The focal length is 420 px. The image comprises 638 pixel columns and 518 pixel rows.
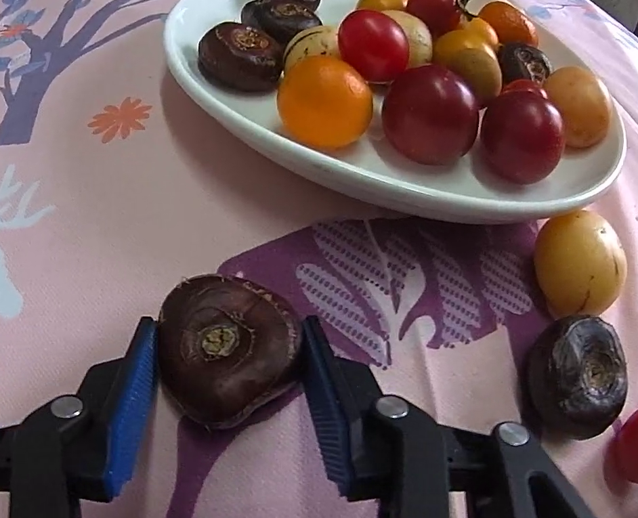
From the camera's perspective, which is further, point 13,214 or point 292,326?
point 13,214

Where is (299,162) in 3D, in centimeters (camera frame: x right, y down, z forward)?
(-0.6, -3.0, 12.9)

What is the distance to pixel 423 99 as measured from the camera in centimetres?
14.7

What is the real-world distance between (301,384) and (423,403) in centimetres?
4.0

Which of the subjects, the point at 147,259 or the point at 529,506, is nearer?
the point at 529,506

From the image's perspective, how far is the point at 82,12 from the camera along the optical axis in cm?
25.1

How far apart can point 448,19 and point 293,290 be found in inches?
6.33

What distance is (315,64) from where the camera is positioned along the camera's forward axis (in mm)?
143

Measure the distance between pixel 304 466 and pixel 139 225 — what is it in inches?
4.08

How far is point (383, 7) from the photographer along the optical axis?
0.198m

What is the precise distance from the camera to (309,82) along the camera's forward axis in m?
0.142

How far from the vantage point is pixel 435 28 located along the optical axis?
189 millimetres

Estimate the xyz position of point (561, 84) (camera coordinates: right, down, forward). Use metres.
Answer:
(0.129, -0.083, 0.174)

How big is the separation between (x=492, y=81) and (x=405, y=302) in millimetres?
103

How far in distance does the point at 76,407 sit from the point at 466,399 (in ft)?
0.369

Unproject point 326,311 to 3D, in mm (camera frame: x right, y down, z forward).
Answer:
(3, 17, 137)

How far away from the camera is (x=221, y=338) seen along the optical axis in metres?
0.108

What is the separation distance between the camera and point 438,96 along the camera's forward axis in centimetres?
14.7

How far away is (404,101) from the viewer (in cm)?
15.0

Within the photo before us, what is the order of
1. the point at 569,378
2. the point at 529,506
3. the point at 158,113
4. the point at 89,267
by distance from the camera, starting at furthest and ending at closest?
1. the point at 158,113
2. the point at 89,267
3. the point at 569,378
4. the point at 529,506

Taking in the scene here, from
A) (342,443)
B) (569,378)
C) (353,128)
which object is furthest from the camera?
(353,128)

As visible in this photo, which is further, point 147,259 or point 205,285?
point 147,259

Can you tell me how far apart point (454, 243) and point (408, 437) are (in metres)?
0.100
